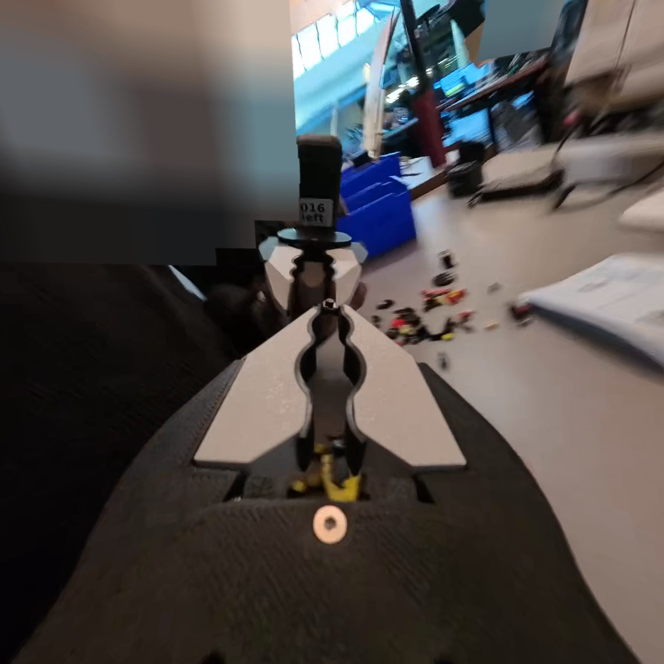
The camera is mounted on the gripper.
What distance is the point at (527, 424) from the camera at? A rough figure will do.
20 cm
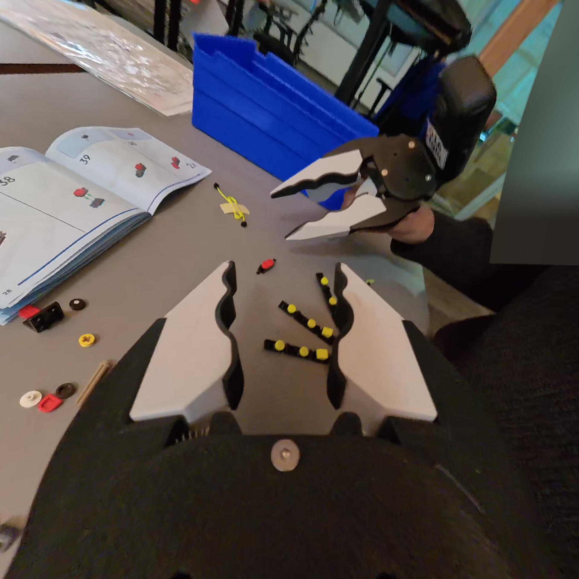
What distance is the point at (303, 94) from the camera at? A rough figure will do.
47 cm
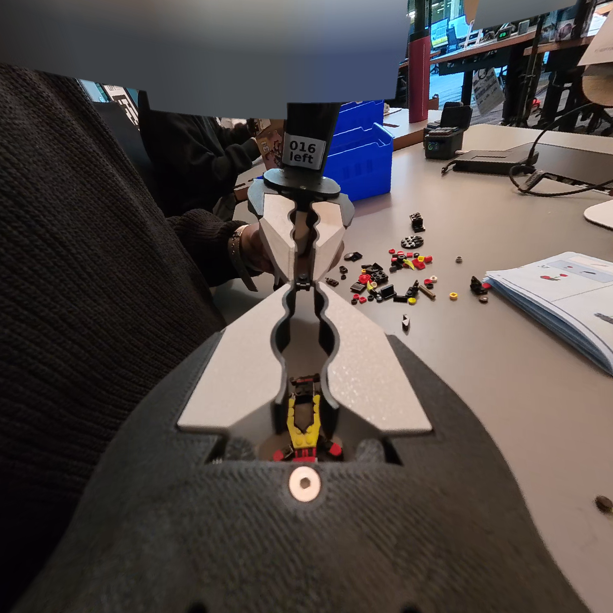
What distance is the point at (240, 349) from the camera at? A rough figure will do.
9 cm
